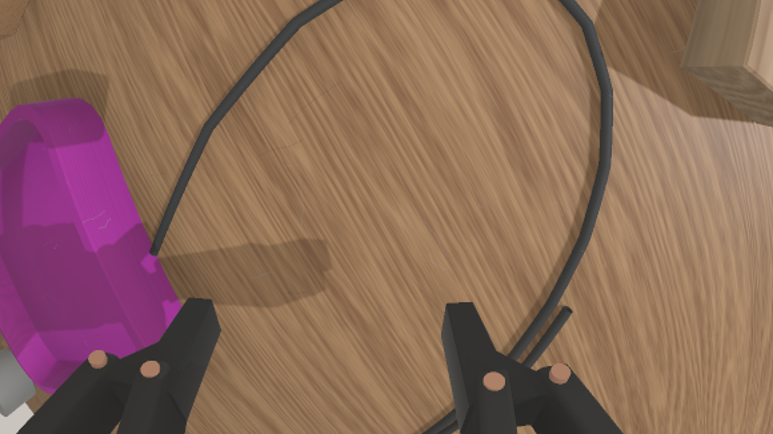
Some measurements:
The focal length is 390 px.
Quick check: fingertips to the cylinder, along the approach axis, how far?
a: 3.8 centimeters
b: 6.4 centimeters
Answer:
b
Robot, how far up or down in your own frame do you need to shift to line up with the cylinder?
a: down 22.0 centimeters
b: up 22.0 centimeters
Answer:
a
How far to the side of the end effector does the cylinder lie?
a: left 36.2 centimeters
b: right 36.2 centimeters
Answer:
a
tcp to the tray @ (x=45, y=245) along the approach axis, how far
a: 38.7 centimeters
b: 8.9 centimeters
c: 4.3 centimeters
d: 18.5 centimeters
Answer:
b
